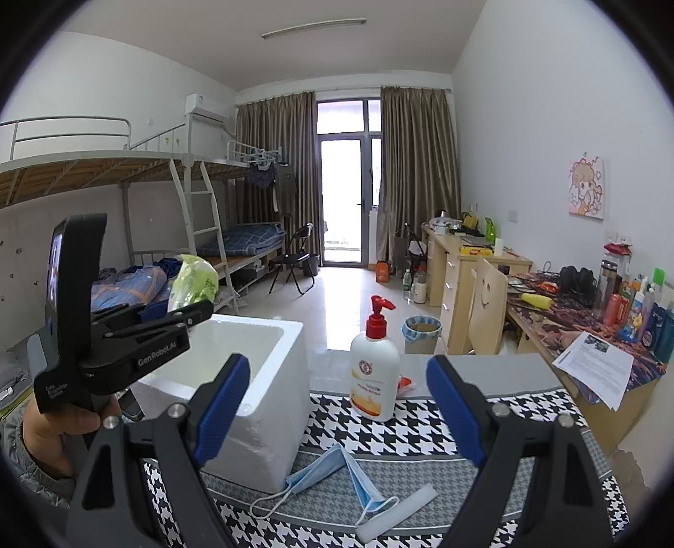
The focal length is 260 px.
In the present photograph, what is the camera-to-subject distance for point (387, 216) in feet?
11.200

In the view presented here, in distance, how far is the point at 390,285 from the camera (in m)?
3.173

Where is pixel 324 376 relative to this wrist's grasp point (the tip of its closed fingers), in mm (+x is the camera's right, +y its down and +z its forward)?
(-25, 132, 340)

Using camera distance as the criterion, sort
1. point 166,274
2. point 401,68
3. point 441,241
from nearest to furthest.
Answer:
point 166,274
point 441,241
point 401,68

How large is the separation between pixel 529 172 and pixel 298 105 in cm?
328.1

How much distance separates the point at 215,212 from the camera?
188.0cm

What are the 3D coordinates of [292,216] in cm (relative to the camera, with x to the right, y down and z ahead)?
(-64.9, -103.8, 363.8)

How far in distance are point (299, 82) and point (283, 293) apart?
10.583 ft

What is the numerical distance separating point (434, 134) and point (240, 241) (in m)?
3.000

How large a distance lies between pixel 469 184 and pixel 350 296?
1999 mm

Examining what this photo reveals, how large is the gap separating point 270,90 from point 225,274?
10.460 feet

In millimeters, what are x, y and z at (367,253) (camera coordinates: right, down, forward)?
(454, -498, 3827)

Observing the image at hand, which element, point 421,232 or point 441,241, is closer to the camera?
point 441,241

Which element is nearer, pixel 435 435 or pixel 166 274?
pixel 435 435

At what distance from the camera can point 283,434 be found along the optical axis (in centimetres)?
24.7

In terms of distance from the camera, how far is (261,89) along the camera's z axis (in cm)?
312.9

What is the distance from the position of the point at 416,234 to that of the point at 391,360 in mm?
3329

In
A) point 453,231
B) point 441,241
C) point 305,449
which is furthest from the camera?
point 453,231

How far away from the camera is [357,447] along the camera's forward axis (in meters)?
0.312

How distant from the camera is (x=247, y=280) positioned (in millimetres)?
3040

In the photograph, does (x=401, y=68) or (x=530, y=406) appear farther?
(x=401, y=68)

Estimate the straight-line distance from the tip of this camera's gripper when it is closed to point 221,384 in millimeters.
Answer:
61

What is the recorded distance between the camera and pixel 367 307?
258.3cm

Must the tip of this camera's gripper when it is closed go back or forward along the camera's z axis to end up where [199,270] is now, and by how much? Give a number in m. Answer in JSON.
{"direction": "forward", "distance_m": 0.090}

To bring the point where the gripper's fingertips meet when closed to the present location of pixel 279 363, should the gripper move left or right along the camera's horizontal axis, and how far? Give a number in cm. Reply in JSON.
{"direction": "left", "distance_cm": 6.0}

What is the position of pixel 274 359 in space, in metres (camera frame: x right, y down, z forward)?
(-0.066, 0.076, 0.258)

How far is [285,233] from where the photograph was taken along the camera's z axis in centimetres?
366.2
